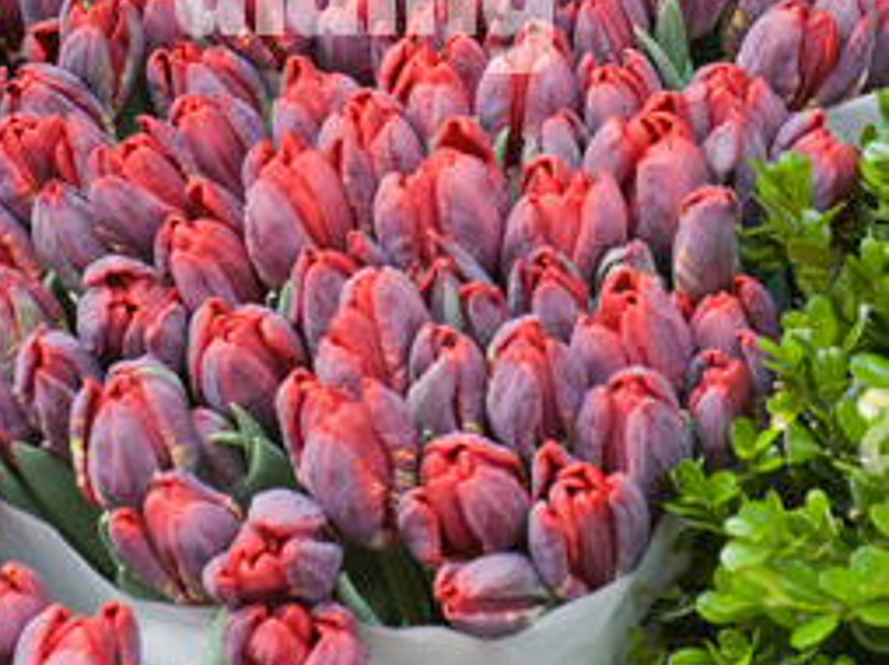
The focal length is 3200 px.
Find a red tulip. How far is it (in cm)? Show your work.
Position in the image: (351, 449)
Opposite edges: (306, 372), (390, 537)
Span in the image = √((390 - 306)² + (537 - 372)²) = 185 px
Physical span ≈ 6.1 cm
Depth = focal length · physical span / span in the image = 3200 · 6.1 / 185 = 105.5 cm
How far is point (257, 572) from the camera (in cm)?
103.3
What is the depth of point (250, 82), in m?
1.20
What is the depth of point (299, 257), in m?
1.10
